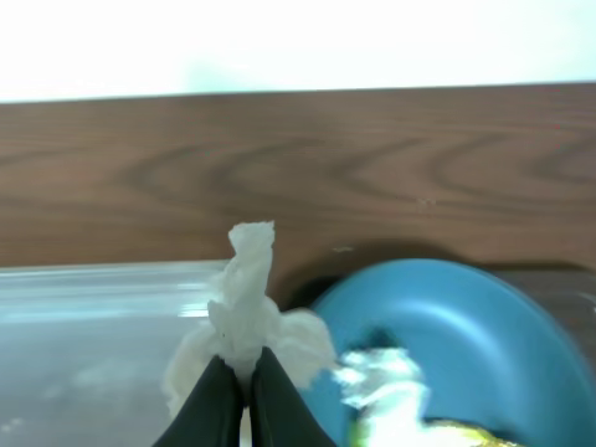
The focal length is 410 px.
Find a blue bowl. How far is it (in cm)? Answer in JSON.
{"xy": [512, 383], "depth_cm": 29.1}
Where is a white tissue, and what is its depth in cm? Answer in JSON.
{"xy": [232, 345], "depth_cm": 8.7}
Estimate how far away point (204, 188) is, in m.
0.387
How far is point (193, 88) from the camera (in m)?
0.433
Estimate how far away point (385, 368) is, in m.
0.301
